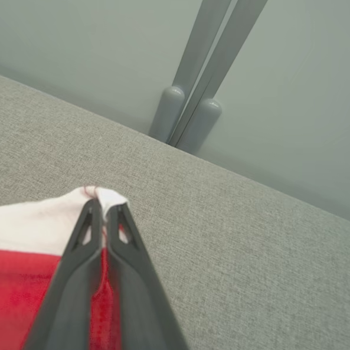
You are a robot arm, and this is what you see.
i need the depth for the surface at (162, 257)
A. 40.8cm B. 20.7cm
B
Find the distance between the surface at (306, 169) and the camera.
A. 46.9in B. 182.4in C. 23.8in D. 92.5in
C
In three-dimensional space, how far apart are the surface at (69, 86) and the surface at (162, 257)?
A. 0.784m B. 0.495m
B
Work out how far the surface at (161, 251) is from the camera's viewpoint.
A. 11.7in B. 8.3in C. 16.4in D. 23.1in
B
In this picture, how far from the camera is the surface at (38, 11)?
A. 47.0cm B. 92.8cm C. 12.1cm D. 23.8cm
A
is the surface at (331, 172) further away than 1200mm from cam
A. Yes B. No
B
